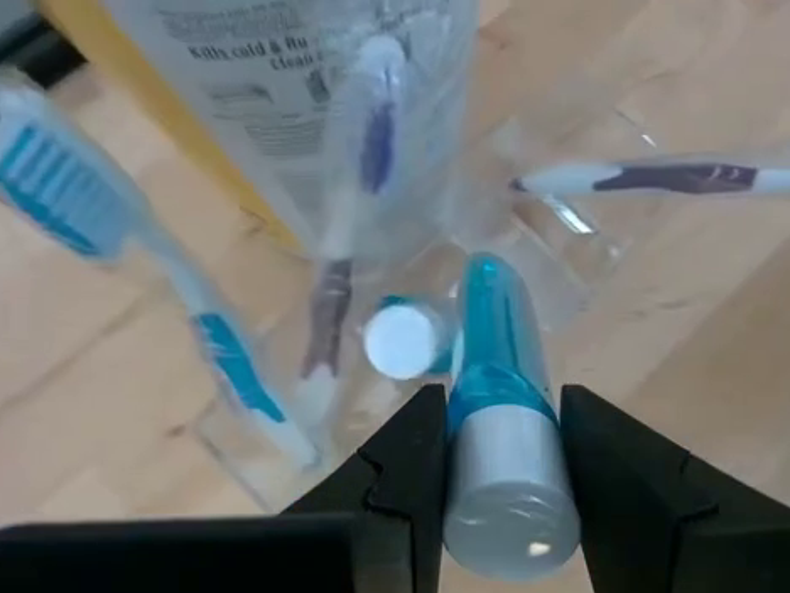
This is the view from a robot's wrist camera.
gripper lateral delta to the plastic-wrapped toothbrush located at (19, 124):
7 centimeters to the left
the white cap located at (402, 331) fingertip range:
6 centimeters
